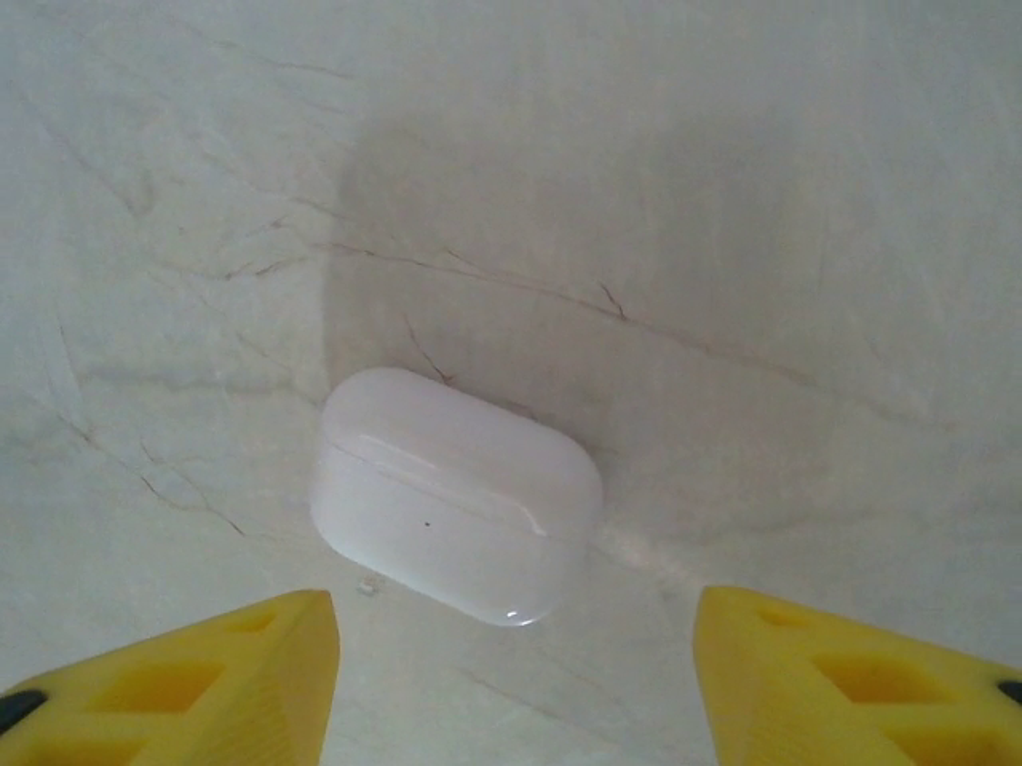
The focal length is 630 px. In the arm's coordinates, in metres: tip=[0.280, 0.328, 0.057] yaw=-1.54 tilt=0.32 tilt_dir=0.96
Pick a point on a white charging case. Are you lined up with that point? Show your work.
White charging case: at (449, 493)
Spot straight below the gripper: (551, 528)
Error right in the picture ~ -0.020 m
Error up in the picture ~ 0.007 m
Picture right, in the arm's axes = (cos(yaw), sin(yaw)) = (cos(-1.54), sin(-1.54)) = (0.031, -1.000)
Picture up, in the arm's axes = (-sin(yaw), cos(yaw)) = (1.000, 0.031)
Move = error right * picture right + error up * picture up = -0.020 * (0.031, -1.000) + 0.007 * (1.000, 0.031) = (0.006, 0.020) m
Target = tip + move = (0.280, 0.328) + (0.006, 0.020) = (0.286, 0.348) m
Distance to move = sqrt(0.006**2 + 0.020**2) = 0.021 m
Lined up (within 0.02 m)? 0.021 >= 0.02, so no
